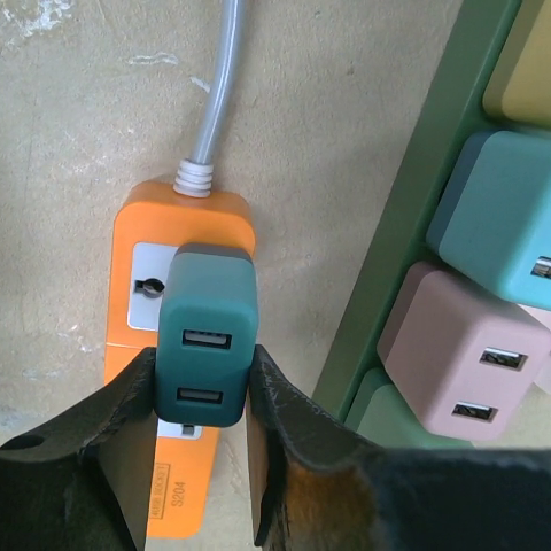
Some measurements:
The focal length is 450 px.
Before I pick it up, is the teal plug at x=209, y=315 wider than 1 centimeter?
yes
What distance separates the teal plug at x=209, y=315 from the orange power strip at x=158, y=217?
50 millimeters
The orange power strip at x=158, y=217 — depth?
148 millimeters
